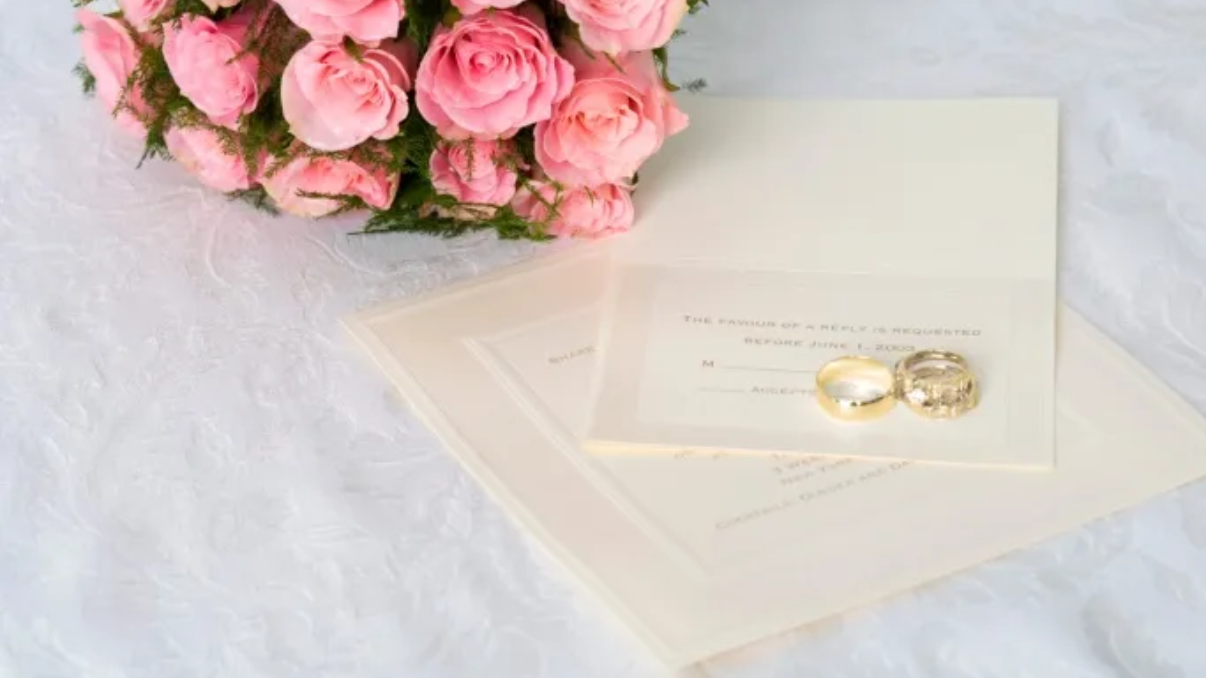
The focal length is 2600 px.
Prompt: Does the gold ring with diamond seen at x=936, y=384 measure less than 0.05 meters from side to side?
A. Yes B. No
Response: A. Yes

